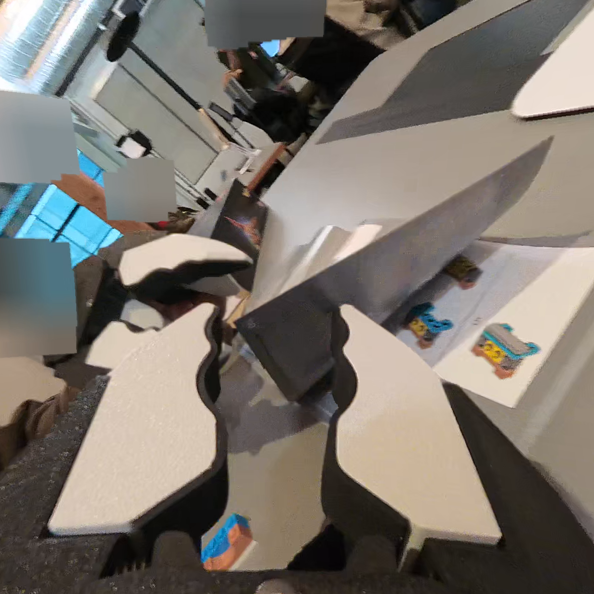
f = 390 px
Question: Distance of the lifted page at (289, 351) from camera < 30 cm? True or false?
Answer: true

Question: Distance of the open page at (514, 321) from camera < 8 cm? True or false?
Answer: false

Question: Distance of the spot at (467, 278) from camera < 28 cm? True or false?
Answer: true

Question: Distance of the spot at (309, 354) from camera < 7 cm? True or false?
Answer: false

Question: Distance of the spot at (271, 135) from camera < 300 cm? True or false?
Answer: false

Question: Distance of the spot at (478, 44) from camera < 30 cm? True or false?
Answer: false

